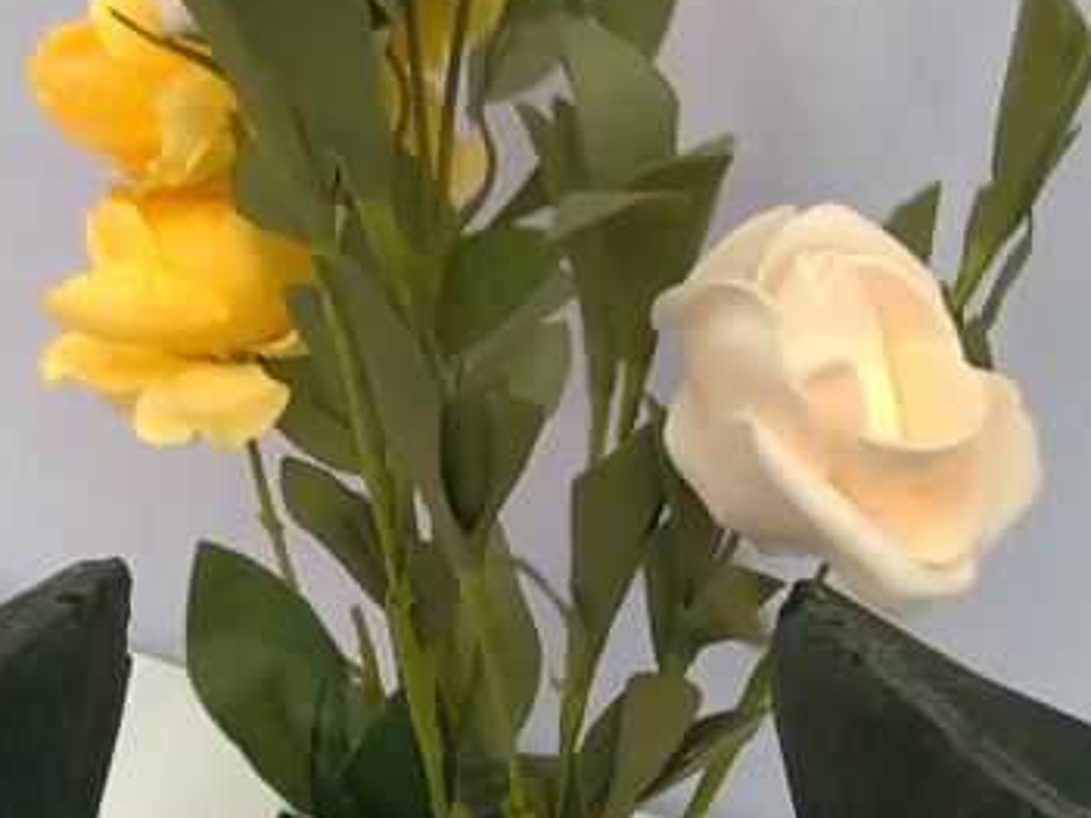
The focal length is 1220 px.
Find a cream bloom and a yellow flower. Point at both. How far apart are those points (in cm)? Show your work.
Cream bloom: at (837, 430), depth ≈ 15.4 cm
Yellow flower: at (172, 312), depth ≈ 22.0 cm
Offset in the image plane ≈ 10.2 cm
Depth offset = 22.0 - 15.4 = 6.6 cm
Total distance = √(offset in the image plane² + depth offset²) = √(10.2² + 6.6²) = 12.1 cm
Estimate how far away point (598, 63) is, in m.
0.20
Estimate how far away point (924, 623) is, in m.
0.41
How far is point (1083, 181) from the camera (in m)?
0.32
